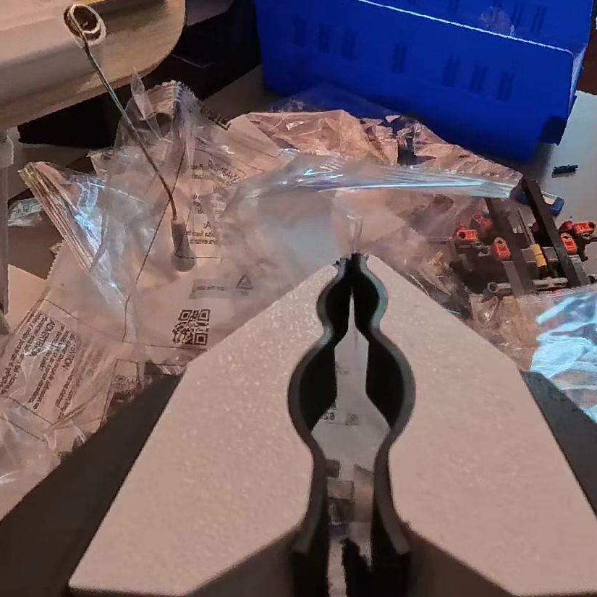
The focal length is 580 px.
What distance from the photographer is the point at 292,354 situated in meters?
0.100

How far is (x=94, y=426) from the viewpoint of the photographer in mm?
279

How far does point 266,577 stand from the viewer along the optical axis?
0.221 ft

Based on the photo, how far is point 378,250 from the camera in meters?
0.357

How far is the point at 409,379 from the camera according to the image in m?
0.092

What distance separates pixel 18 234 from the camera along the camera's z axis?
15.77 inches

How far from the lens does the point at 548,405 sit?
0.276 ft
